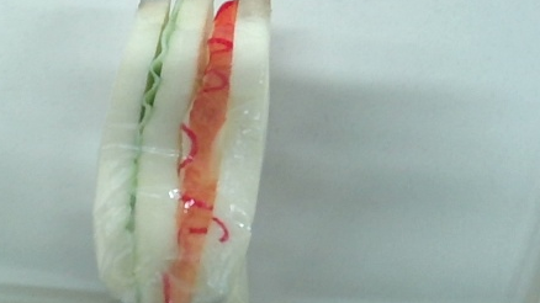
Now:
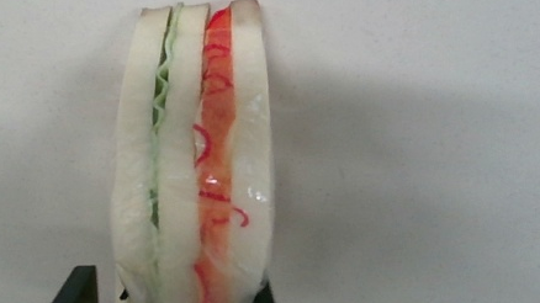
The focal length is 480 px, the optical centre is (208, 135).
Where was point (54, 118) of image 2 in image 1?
[89, 90]
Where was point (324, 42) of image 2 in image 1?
[303, 10]
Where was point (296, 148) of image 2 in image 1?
[287, 98]
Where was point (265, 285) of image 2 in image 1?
on the gripper
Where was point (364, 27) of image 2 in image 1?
out of view
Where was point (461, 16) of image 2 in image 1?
out of view
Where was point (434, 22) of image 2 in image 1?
out of view
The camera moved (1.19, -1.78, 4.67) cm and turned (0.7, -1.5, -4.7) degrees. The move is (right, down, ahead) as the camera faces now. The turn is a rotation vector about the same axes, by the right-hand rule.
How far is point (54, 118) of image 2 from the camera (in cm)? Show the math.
Same point in image 1: (89, 90)
Lens distortion: small
Without the rotation = (89, 90) rotated by (-0.7, 1.5, 4.7) degrees = (106, 87)
Disparity in x = 106 - 54 = 52 px
Pixels from centre = 106 - 208 = -102 px
Depth = (focal length · move right - pixels from centre · move ahead) / disparity = (480 · 1.19 - (-102) · 4.67) / 52 = (571.2 - (-476.34)) / 52 = 1047.54 / 52 = 20.1 cm
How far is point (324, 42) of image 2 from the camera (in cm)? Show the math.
Same point in image 1: (303, 10)
Lens distortion: small
Without the rotation = (303, 10) rotated by (-0.7, 1.5, 4.7) degrees = (326, 24)
Disparity in y = 24 - 42 = -18 px
Pixels from centre = 24 - 135 = -111 px
Depth = (focal length · move down - pixels from centre · move ahead) / disparity = (480 · (-1.78) - (-111) · 4.67) / (-18) = (-854.4 - (-518.37)) / (-18) = -336.03 / (-18) = 18.7 cm
